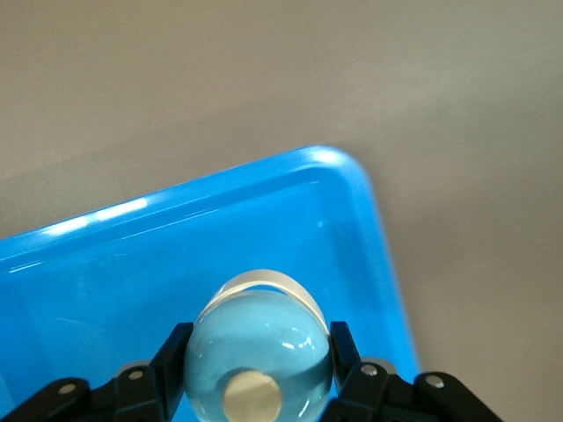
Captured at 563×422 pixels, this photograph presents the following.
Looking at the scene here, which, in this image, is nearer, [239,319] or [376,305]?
[239,319]

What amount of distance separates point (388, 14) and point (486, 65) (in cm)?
8.1

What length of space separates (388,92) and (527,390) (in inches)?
10.40

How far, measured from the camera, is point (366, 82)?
0.812 ft

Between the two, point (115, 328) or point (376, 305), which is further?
point (115, 328)

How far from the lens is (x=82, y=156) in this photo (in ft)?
0.828

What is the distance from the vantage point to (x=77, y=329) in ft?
0.863

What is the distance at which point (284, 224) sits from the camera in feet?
0.839

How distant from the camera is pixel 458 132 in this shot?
25.2cm

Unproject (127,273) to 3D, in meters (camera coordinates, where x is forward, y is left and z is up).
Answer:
(0.259, 0.119, -0.047)

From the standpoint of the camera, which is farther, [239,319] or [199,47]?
[199,47]

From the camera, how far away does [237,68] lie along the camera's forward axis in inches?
9.69

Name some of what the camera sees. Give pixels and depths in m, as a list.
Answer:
- cream button (252, 398): 0.115 m

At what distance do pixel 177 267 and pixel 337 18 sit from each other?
0.715 ft

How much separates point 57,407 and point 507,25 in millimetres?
330

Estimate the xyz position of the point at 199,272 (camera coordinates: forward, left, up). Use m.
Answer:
(0.260, 0.064, -0.046)

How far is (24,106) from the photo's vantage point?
0.814 feet

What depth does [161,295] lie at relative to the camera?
262 mm
